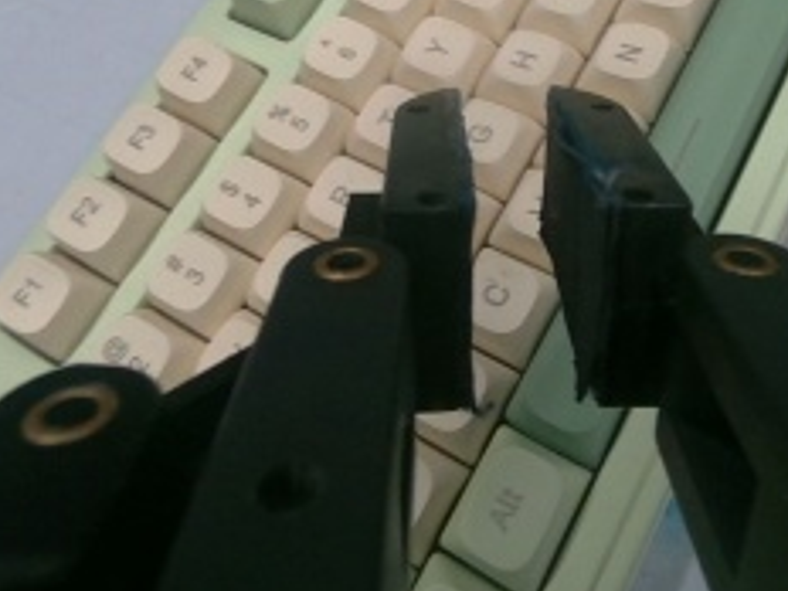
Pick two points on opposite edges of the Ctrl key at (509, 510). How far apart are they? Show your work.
Physical size ≈ 1.7 cm
Endpoints: (466, 489), (563, 538)
Apparent size = √((563 − 466)² + (538 − 489)²) = 109 px
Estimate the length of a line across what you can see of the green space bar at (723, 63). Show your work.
Physical size ≈ 1.8 cm
Endpoints: (692, 49), (775, 88)
Apparent size = √((775 − 692)² + (88 − 49)²) = 92 px
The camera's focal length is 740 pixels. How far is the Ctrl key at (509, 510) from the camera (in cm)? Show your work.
Depth = focal length × physical size ÷ apparent size = 740 × 1.7 ÷ 109 = 11.5 cm
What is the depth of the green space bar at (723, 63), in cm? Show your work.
Depth = focal length × physical size ÷ apparent size = 740 × 1.8 ÷ 92 = 14.5 cm
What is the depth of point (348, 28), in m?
0.161
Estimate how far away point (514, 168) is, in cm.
14.6
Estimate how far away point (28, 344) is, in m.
0.151
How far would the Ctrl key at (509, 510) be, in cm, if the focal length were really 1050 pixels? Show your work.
Depth = focal length × physical size ÷ apparent size = 1050 × 1.7 ÷ 109 = 16.4 cm
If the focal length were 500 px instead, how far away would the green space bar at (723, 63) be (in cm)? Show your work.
Depth = focal length × physical size ÷ apparent size = 500 × 1.8 ÷ 92 = 9.8 cm
